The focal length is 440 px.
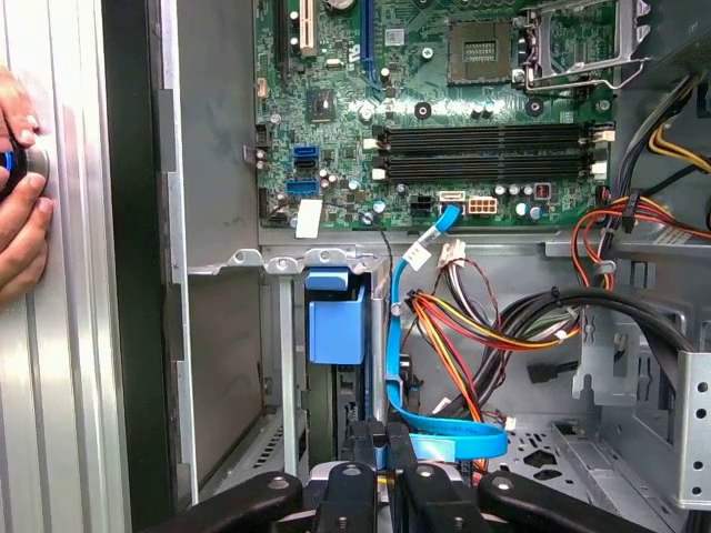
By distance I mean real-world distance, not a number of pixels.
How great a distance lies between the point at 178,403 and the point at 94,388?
0.250 metres

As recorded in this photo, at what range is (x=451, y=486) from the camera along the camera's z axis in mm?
102

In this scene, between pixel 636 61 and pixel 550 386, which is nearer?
pixel 636 61

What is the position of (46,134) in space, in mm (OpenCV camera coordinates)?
(-256, -114, 359)

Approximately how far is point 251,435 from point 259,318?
8.9cm

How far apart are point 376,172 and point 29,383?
1.159ft

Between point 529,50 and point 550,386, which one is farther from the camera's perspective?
point 550,386

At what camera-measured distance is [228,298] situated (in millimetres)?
278

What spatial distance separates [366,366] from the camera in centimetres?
19.2

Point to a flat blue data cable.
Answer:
(446,436)

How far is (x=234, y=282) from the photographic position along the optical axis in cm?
29.1

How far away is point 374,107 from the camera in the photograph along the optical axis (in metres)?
0.307

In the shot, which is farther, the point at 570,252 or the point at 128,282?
the point at 570,252

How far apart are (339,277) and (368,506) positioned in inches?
3.70

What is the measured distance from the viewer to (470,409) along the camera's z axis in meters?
0.263

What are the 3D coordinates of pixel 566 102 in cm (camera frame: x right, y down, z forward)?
(14.1, -11.4, 29.2)

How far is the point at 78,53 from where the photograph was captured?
0.349 metres

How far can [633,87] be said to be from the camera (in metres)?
0.293
